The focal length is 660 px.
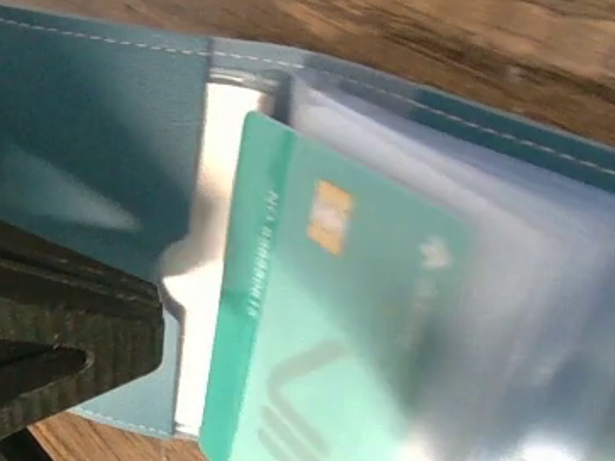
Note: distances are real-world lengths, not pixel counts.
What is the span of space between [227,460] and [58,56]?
95 millimetres

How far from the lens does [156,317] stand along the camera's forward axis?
123 millimetres

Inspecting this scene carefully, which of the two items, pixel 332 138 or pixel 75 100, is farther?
pixel 75 100

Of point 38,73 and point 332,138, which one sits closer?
point 332,138

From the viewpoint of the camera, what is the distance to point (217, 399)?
0.485 ft

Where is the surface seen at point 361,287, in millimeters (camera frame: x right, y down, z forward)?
(8, 9, 107)

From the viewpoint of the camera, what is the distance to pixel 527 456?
0.099 metres

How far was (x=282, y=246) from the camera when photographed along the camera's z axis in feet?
0.397

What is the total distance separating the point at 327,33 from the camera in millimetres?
125

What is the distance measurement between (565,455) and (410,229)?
0.039 meters

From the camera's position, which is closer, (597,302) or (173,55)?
(597,302)

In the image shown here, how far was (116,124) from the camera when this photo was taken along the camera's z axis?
0.134 metres

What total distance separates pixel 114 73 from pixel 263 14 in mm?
32

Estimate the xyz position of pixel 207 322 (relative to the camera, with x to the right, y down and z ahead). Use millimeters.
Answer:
(-22, 21, 145)

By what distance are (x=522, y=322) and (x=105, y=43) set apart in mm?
91

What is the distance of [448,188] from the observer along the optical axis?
0.094 m

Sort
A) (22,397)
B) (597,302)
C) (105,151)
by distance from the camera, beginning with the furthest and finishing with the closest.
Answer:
(105,151) > (22,397) > (597,302)

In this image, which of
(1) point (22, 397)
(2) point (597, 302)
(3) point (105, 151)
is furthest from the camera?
(3) point (105, 151)

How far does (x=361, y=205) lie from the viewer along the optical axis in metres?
0.104

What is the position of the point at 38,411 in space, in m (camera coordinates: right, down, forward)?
(-0.052, 0.035, 0.120)

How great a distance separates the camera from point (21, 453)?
0.969 feet

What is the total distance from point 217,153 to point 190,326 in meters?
0.041
